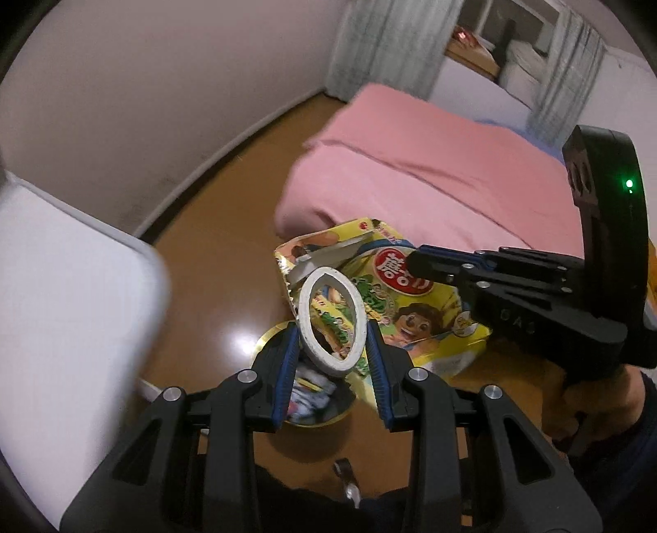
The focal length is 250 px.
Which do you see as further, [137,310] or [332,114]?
[332,114]

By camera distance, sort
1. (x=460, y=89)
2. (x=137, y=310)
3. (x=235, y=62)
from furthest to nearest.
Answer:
(x=460, y=89)
(x=235, y=62)
(x=137, y=310)

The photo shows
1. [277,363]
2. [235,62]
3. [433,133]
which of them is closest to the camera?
[277,363]

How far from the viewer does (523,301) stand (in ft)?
0.322

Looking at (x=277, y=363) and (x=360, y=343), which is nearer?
(x=277, y=363)

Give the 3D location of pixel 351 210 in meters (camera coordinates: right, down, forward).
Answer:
(0.049, -0.124, 0.540)

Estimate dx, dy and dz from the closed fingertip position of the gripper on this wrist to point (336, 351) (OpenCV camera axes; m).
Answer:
(0.005, 0.016, 0.017)

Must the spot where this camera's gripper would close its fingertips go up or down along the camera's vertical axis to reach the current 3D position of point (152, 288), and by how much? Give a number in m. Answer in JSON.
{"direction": "up", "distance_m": 0.022}

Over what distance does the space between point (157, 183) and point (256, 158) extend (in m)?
0.707

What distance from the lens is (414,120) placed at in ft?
3.807

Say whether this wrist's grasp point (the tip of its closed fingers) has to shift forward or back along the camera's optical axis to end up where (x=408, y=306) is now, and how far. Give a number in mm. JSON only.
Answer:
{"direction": "forward", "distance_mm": 53}

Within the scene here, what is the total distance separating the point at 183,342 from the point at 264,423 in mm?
778

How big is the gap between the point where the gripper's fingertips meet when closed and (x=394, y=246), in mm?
98

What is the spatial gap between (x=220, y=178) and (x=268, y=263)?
597mm

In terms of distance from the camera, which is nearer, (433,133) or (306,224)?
(306,224)

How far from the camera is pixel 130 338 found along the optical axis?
0.354 feet

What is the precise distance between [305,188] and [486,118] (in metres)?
2.654

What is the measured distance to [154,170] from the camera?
704 millimetres

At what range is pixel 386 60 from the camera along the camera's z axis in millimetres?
1919

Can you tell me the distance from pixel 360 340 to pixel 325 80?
301.8 centimetres

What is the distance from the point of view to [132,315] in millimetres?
115

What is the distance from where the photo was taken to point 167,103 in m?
0.597

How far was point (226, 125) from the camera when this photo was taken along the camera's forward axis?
3.405ft

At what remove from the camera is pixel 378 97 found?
1327 mm

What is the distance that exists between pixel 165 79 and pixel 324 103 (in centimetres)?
211.2

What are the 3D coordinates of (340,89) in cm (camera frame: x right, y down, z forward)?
(12.4, -198.3, 231.7)

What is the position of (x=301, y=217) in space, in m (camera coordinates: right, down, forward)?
(-0.059, -0.107, 0.532)
